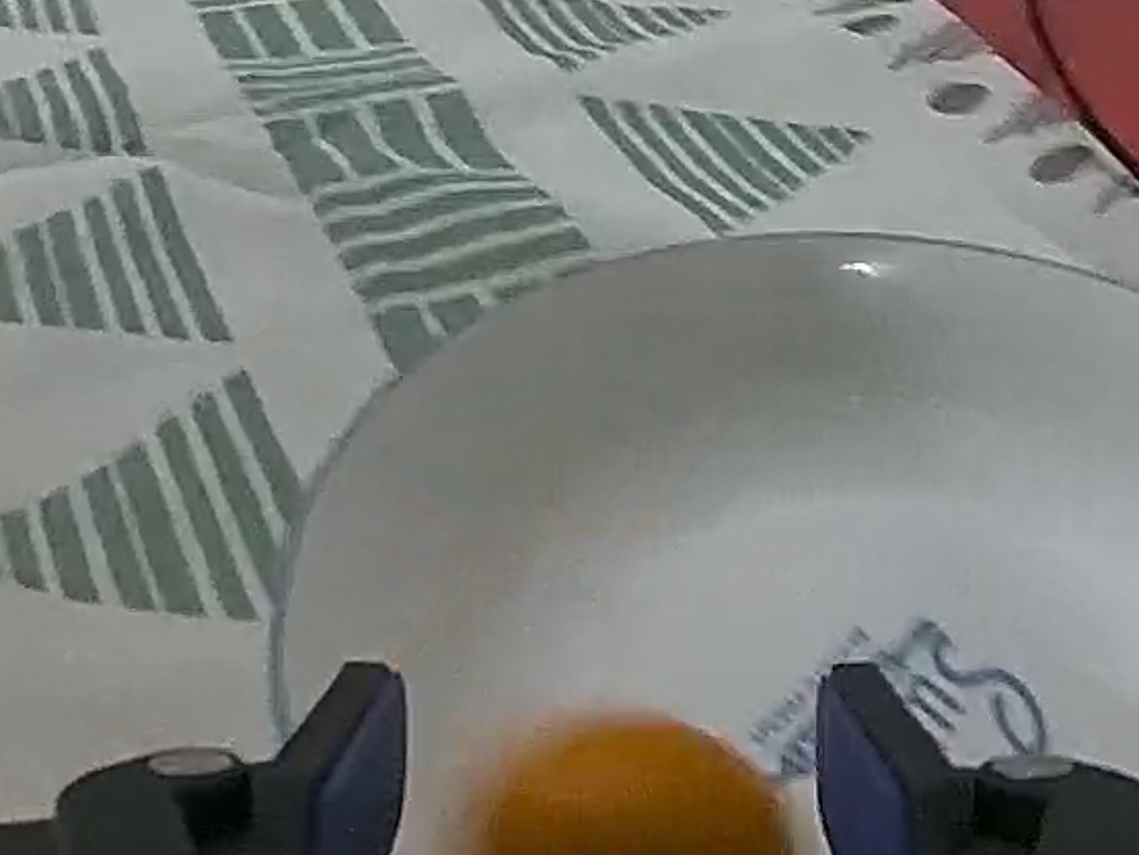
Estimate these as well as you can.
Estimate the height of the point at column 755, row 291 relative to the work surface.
3.4 cm
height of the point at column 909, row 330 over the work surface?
2.9 cm
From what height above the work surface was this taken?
19.4 cm
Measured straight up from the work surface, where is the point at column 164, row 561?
0.0 cm
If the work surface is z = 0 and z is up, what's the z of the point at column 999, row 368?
2.6 cm
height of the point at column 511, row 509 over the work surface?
2.2 cm
